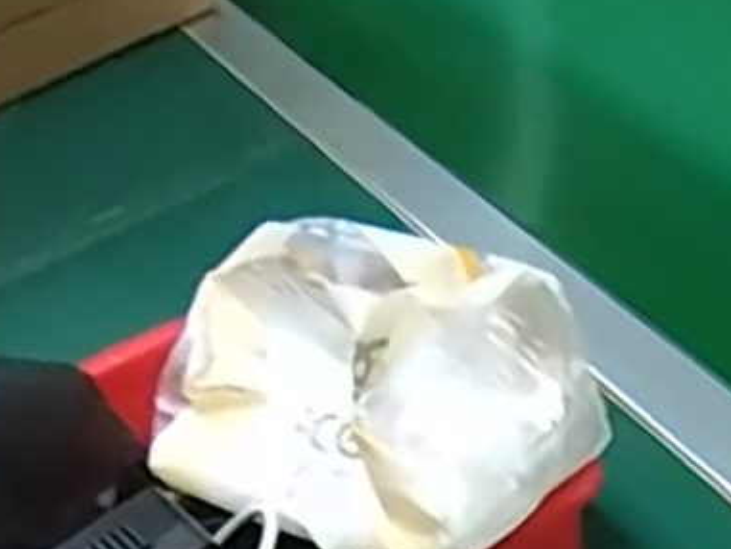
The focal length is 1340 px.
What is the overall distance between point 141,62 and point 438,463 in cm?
54.2

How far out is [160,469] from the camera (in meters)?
0.515

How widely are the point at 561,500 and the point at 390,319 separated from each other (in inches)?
3.31

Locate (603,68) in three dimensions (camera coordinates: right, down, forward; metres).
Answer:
(0.276, -0.240, 1.537)

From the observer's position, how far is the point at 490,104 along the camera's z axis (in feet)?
5.491

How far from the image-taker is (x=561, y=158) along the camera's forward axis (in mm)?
1617

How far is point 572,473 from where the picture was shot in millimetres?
445

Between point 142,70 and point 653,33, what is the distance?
768mm

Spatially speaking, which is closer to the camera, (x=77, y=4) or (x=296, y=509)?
(x=296, y=509)

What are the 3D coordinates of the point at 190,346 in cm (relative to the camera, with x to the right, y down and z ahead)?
(-6.6, 2.7, 51.9)

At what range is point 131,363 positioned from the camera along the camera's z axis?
1.762 feet

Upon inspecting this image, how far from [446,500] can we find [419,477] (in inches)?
0.44

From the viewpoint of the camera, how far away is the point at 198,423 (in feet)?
1.691

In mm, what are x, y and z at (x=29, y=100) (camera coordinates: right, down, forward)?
(-212, -110, 865)

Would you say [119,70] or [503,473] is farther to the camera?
[119,70]

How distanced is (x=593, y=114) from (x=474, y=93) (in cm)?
18.0

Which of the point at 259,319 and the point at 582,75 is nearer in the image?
the point at 259,319

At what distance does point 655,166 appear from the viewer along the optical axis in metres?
1.566

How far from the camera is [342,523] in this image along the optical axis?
0.454 m

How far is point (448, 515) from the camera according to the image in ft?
1.355

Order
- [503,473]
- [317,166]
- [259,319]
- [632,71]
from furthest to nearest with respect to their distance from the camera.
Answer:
[632,71] > [317,166] > [259,319] > [503,473]

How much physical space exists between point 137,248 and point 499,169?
37.83 inches

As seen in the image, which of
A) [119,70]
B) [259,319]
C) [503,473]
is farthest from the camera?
[119,70]
